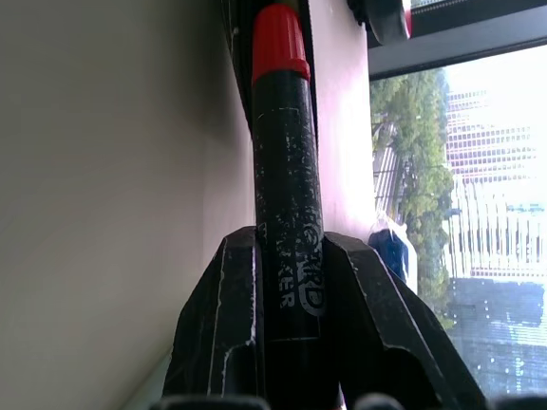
Of the spot at pixel <219, 305> and the red marker at <283, 173>, the one sitting further away is the red marker at <283, 173>.
The distance from the spot at pixel <449, 345> to the red marker at <283, 173> is 2.0 inches.
Depth-wise, of the spot at pixel <359, 248> and the spot at pixel <235, 15>, the nearer is the spot at pixel <359, 248>.
A straight line from the spot at pixel <262, 242> to the spot at pixel <235, 15> would be 3.2 inches long.
The straight-line distance between the spot at pixel <359, 248> and the spot at pixel <386, 335> is 0.9 inches.
Depth comparison of the spot at pixel <256, 308> and the spot at pixel <262, 242>: the farther is the spot at pixel <262, 242>.
